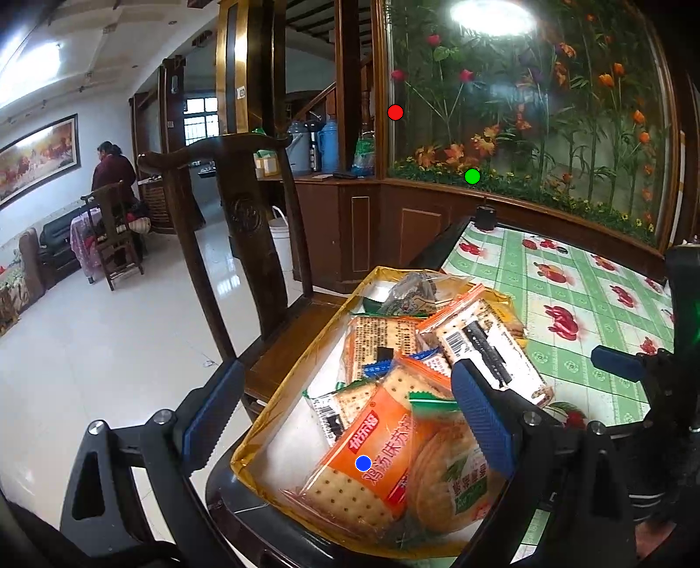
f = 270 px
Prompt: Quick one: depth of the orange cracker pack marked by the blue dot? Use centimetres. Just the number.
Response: 12.7

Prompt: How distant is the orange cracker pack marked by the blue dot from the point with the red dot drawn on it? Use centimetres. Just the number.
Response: 159.5

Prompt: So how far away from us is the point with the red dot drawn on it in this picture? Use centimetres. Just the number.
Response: 126.0

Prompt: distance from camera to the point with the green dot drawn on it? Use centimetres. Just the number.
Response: 121.6

